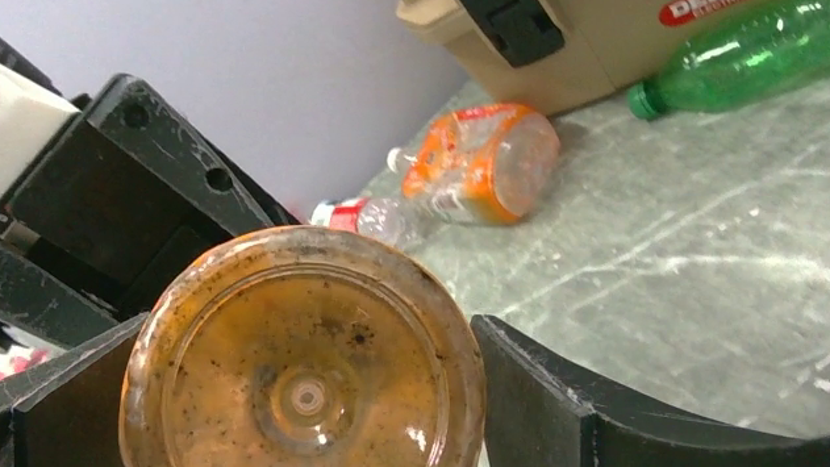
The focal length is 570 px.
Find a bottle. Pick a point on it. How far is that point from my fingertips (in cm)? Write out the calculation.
Where the fingertips would meet: at (318, 325), depth ≈ 14.9 cm
Bottle: at (784, 42), depth ≈ 39.3 cm
Ahead = object depth - fingertip depth = 39.3 - 14.9 = 24.4 cm
Right of the fingertips ≈ 31.5 cm
Down from the fingertips ≈ -16.6 cm
Straight-line distance = √(ahead² + right² + down²) = √(24.4² + 31.5² + (-16.6)²) = 43.2 cm
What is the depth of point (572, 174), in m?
0.525
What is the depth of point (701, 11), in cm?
44.1
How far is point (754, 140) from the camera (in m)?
0.420
